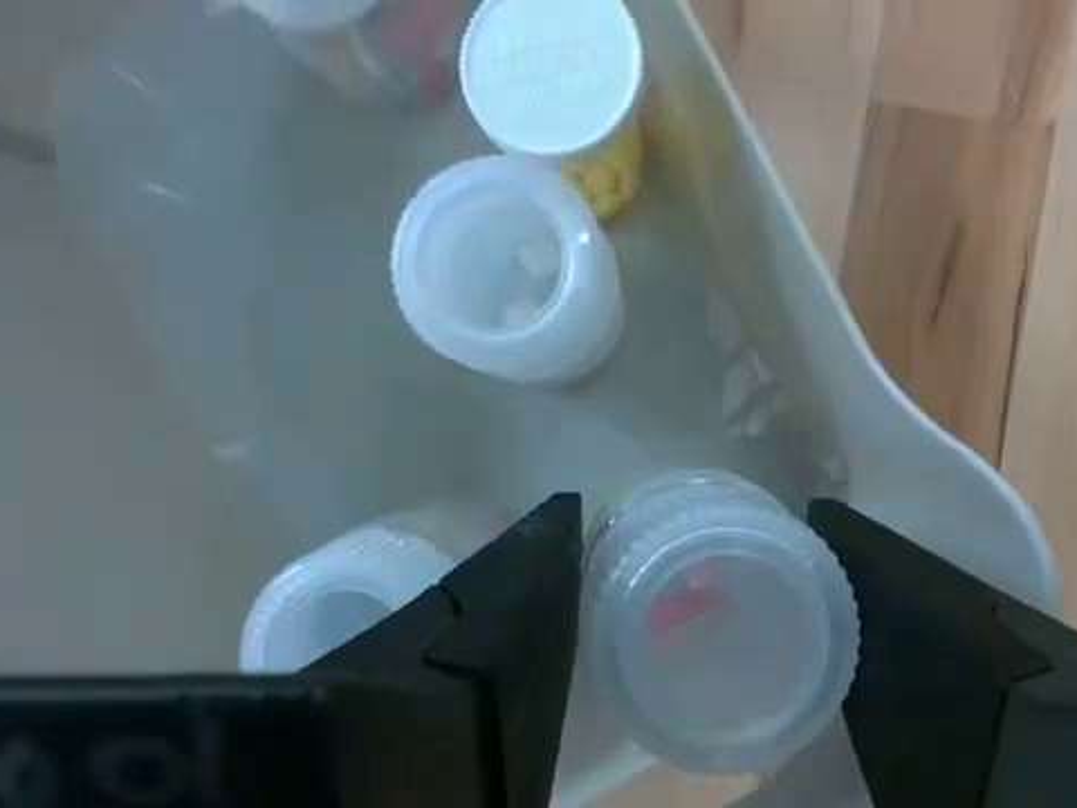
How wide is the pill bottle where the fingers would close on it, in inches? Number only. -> 1.2
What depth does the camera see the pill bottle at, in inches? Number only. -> 3.3
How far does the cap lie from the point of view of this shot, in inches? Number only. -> 3.3
